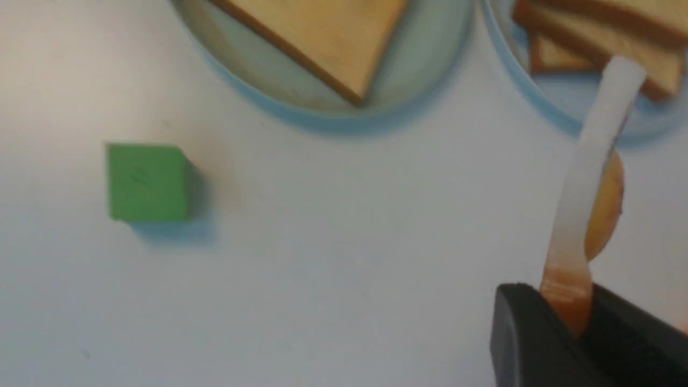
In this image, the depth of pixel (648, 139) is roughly 355 mm.
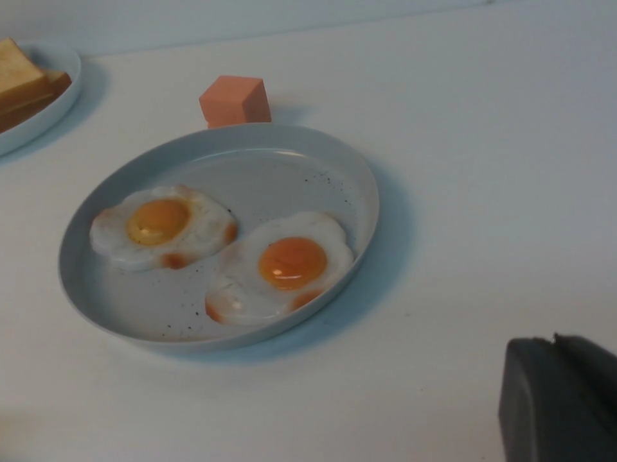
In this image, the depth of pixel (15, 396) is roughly 292 mm.
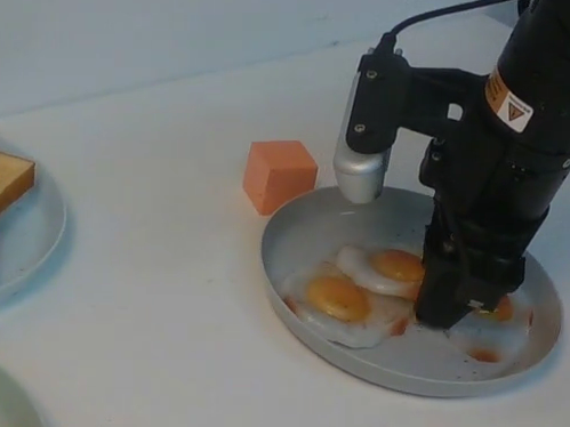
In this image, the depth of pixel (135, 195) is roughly 660 mm.
